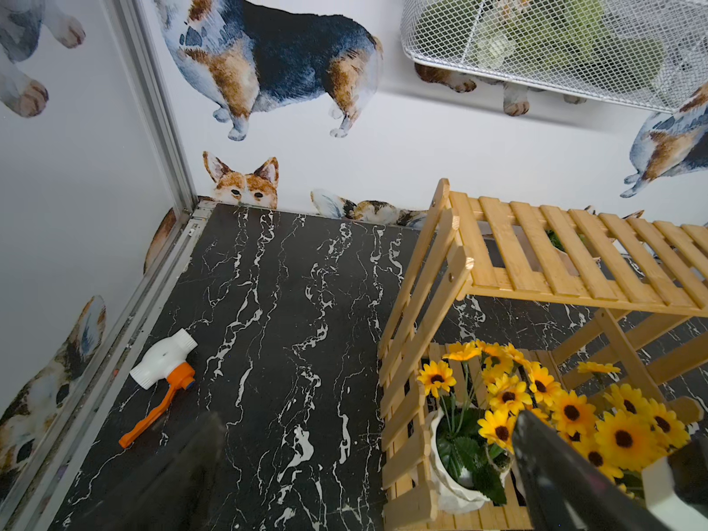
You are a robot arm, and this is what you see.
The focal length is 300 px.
What distance separates point [490, 418] from the camera? Round it. Spell it out.
ten inches
how much behind point [311, 75] is point [684, 176]
Round it. Spell it out.
four inches
Is point [486, 181] nearer to the point the photo was taken from than point [563, 495]?
no
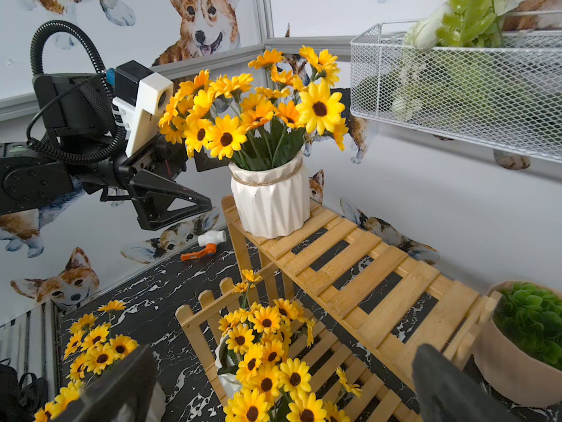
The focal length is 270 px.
What distance separates point [417, 196] from the camera? Round it. Spell it out.
twenty-three inches
how much behind point [312, 104] is point [425, 209]
Round it. Spell it out.
fourteen inches
Is point [420, 205] nearer to the point the photo was taken from than point [320, 421]?
no
